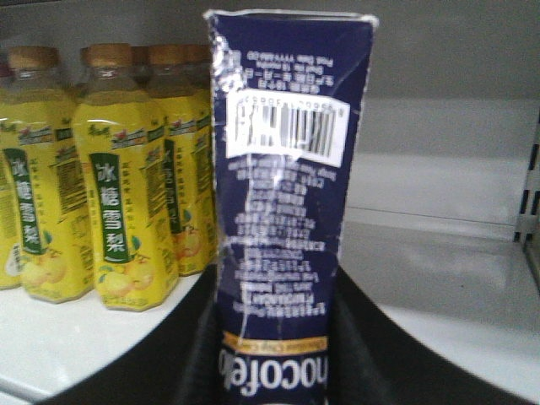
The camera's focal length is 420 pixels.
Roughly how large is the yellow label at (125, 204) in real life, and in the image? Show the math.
Real size: about 17.1 cm
Edges: (117, 104), (135, 310)
Size in the image = sqrt((135 - 117)^2 + (310 - 104)^2) = 207 px
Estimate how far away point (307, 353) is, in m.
0.090
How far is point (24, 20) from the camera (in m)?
0.594
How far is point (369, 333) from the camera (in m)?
0.079
